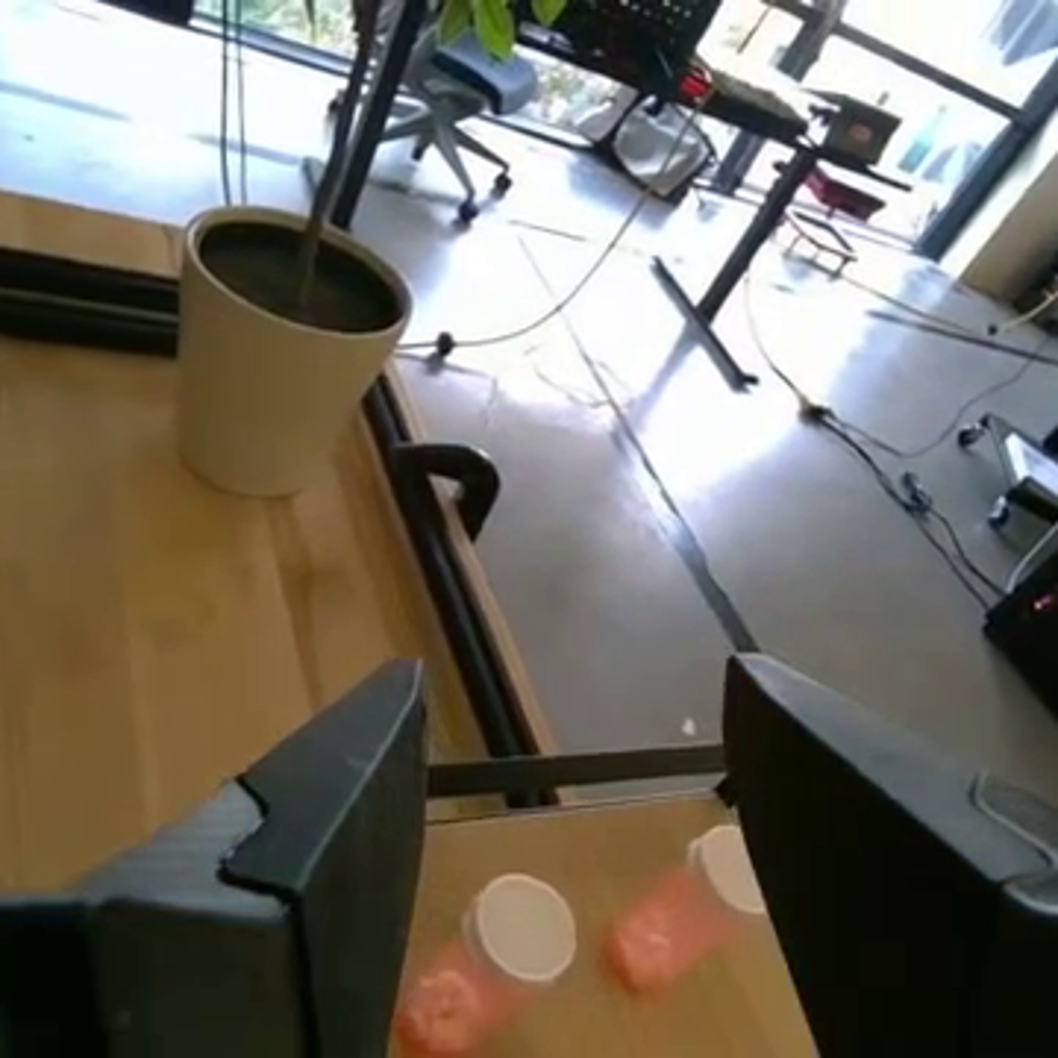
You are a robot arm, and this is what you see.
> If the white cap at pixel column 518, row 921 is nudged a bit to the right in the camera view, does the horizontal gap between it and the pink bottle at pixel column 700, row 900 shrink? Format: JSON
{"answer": "yes"}
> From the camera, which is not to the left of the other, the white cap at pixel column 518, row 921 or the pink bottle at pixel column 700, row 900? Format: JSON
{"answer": "the pink bottle"}
